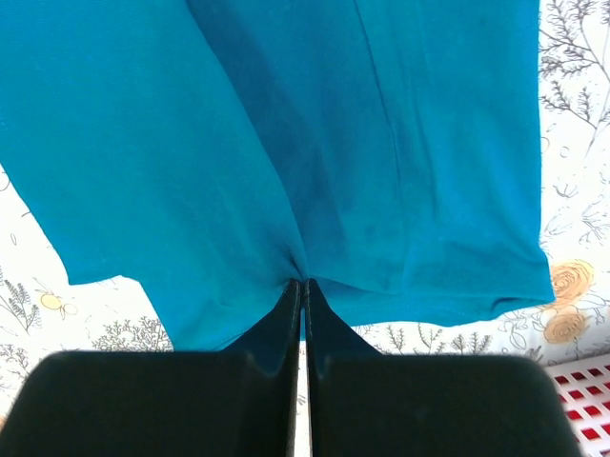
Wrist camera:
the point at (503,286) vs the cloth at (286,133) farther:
the point at (503,286)
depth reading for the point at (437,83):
15.8 centimetres
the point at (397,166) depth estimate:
17.7 centimetres
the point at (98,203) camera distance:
17.9 centimetres
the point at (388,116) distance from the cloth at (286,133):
4.6 centimetres
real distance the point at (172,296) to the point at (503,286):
18.1 centimetres
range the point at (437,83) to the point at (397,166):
3.9 centimetres
